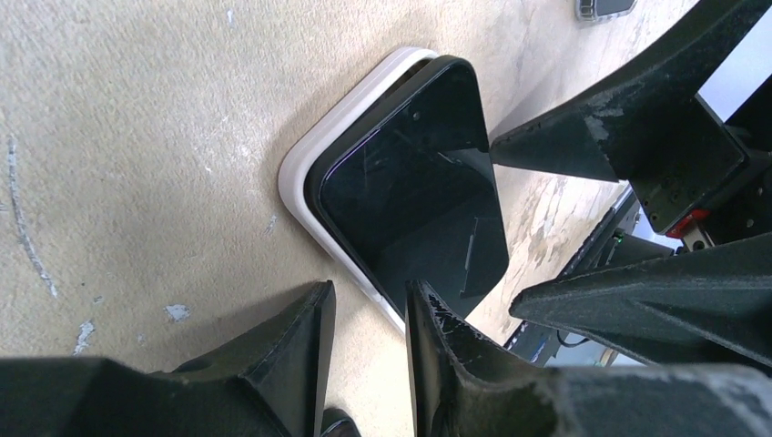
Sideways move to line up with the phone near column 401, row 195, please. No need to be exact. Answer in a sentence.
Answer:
To be in line with the phone near column 401, row 195, the fingertips should slide 1 centimeter right.
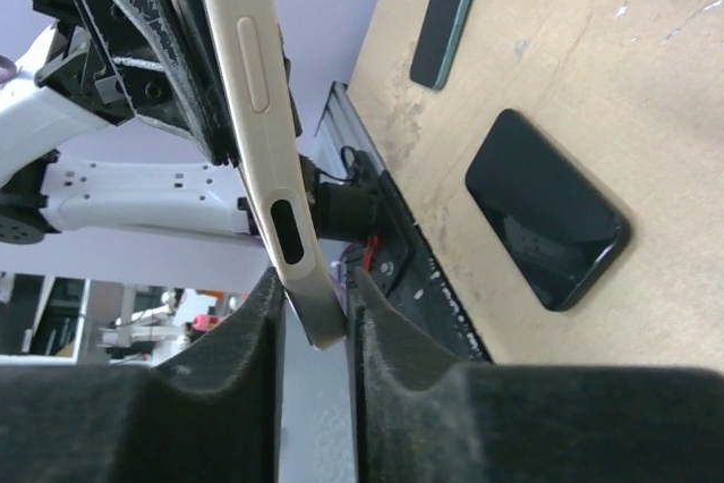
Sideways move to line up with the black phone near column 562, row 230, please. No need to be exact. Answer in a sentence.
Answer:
To be in line with the black phone near column 562, row 230, the fingertips should slide 14 centimeters right.
